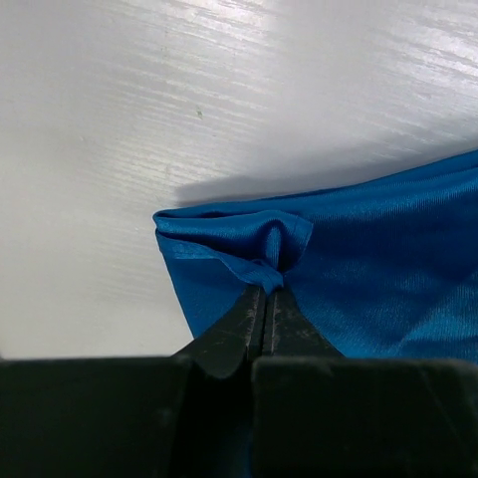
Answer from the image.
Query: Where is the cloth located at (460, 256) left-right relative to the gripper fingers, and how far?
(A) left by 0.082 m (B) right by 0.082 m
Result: B
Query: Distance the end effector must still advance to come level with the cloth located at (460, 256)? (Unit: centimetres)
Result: 2.0 cm
